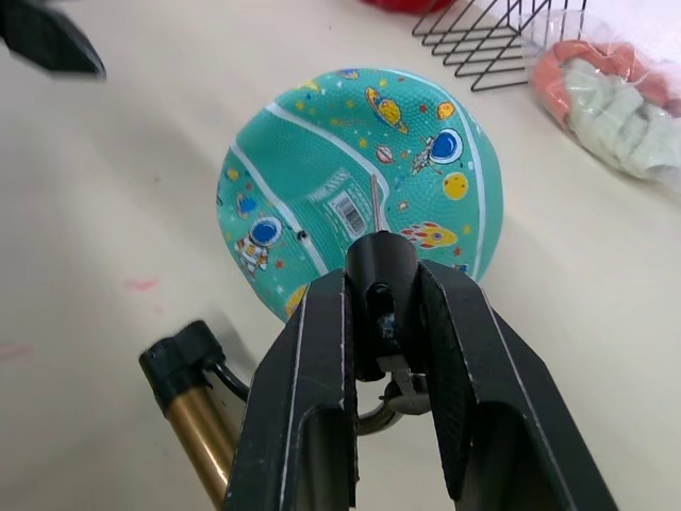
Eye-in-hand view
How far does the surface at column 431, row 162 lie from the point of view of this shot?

18.6 centimetres

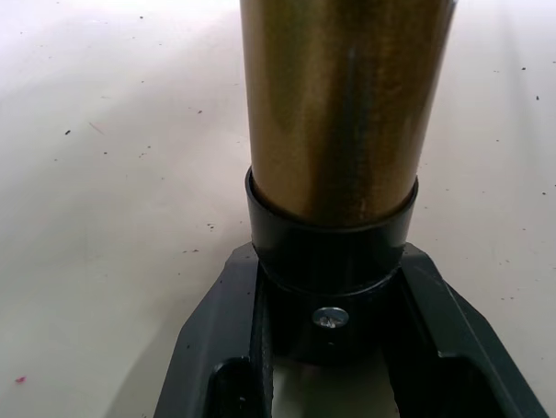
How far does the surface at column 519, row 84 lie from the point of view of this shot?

17.3 centimetres

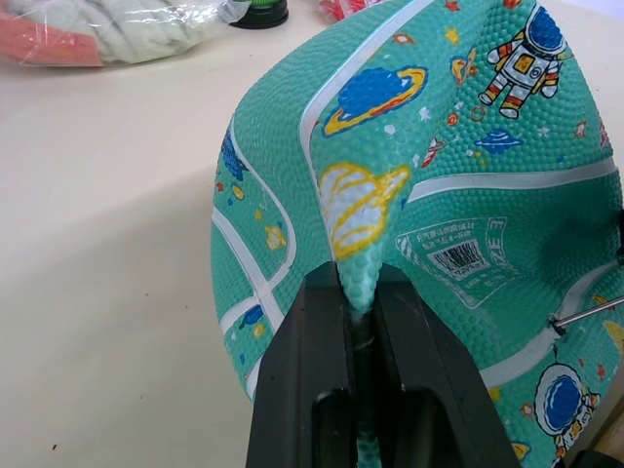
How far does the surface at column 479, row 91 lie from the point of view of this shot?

14.0 centimetres

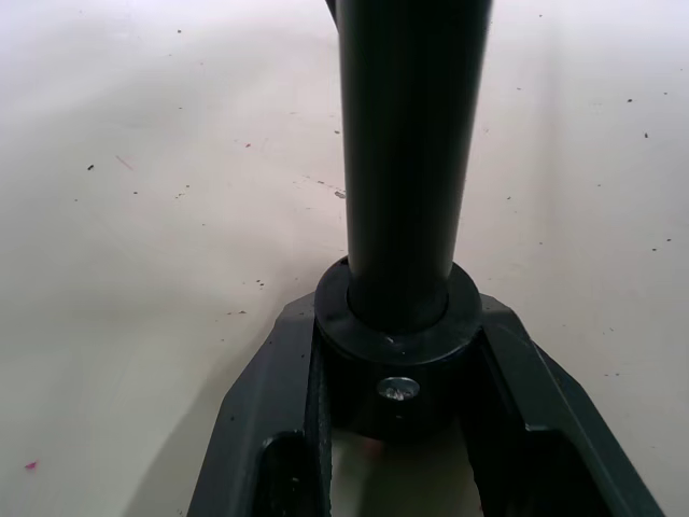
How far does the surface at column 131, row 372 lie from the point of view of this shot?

9.9 centimetres

